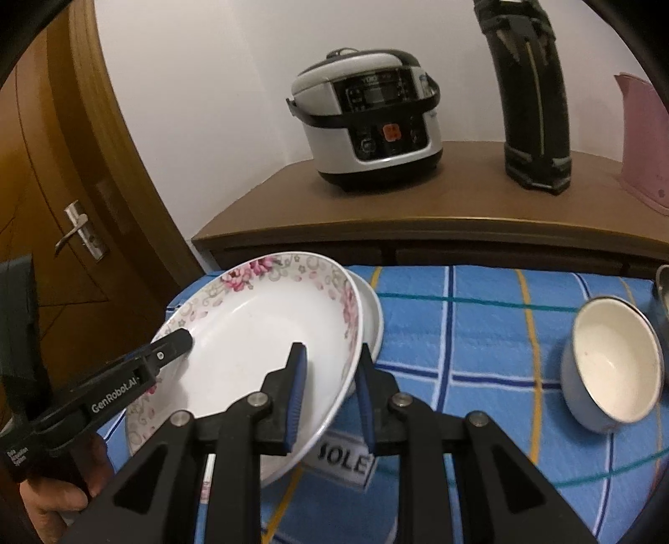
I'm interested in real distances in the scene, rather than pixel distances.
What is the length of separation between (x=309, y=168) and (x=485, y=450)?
2.033ft

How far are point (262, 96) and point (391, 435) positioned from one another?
0.787 meters

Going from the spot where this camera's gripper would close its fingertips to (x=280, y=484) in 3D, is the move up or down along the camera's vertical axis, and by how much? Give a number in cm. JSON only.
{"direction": "down", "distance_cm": 10.4}

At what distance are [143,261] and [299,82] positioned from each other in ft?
1.455

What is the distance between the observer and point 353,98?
24.9 cm

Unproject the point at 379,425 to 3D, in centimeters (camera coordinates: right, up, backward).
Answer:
(1.6, -4.2, -6.9)

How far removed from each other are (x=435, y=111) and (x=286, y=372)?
0.375m

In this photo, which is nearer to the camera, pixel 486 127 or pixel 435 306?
pixel 435 306

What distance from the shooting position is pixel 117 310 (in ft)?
1.527

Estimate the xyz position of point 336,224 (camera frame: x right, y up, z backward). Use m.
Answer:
(0.012, 0.075, -0.306)

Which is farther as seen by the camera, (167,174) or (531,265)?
(167,174)

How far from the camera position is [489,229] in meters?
0.227

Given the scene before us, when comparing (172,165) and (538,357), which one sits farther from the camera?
(172,165)

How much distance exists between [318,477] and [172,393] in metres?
0.118

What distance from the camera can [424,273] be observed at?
0.254 m

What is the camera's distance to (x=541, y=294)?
0.183m

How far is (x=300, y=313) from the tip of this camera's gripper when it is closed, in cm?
3.8

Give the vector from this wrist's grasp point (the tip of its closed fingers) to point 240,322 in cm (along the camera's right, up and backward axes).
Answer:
(-6.4, 1.0, -4.9)

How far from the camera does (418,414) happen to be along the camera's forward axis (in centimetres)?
6.8

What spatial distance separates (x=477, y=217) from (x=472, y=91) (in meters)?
0.432

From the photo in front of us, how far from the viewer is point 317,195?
398mm

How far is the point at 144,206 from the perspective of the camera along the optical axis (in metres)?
0.346

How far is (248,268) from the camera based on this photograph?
190 millimetres

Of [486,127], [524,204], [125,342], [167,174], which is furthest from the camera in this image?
[125,342]

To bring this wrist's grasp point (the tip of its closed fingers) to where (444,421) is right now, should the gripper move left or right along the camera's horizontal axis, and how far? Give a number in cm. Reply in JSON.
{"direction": "right", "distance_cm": 3.7}

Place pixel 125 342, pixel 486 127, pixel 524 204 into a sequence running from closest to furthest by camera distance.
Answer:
pixel 524 204
pixel 486 127
pixel 125 342

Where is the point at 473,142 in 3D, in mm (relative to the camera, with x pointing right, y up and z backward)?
(340, 334, -453)
